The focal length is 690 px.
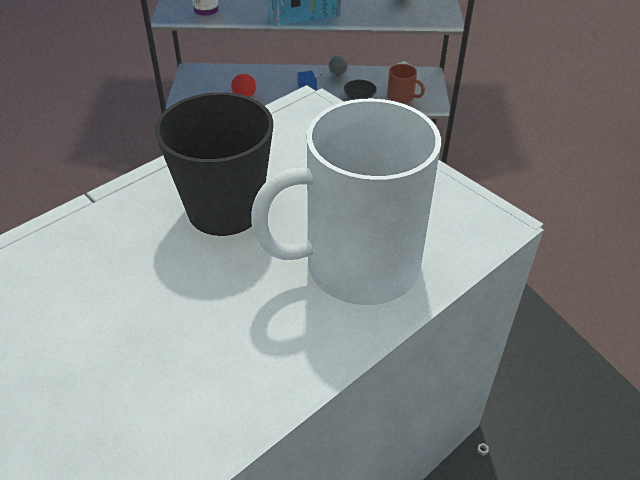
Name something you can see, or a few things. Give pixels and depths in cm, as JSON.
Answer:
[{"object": "cup", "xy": [217, 136], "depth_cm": 49.5}]

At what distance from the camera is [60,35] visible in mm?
2682

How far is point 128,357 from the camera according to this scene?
0.41 m

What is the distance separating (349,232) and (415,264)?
2.41 inches

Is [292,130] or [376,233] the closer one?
[376,233]

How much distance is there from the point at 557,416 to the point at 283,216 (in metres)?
0.39

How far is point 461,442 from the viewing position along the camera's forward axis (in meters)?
0.67

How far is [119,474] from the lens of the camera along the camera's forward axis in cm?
36.1

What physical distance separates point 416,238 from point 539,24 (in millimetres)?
2638

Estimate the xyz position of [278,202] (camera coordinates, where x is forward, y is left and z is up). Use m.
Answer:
(0.512, 0.031, 0.028)

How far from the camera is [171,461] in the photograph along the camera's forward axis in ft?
1.20

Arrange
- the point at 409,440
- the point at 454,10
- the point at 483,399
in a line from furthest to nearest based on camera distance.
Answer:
the point at 454,10 → the point at 483,399 → the point at 409,440

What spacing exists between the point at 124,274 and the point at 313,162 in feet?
0.53

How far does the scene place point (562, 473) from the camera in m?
0.65

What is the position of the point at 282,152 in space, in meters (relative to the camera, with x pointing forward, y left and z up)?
(0.554, 0.030, 0.071)

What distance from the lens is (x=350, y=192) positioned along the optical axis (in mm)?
378

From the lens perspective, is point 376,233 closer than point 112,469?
No

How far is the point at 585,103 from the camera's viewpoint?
7.784 ft
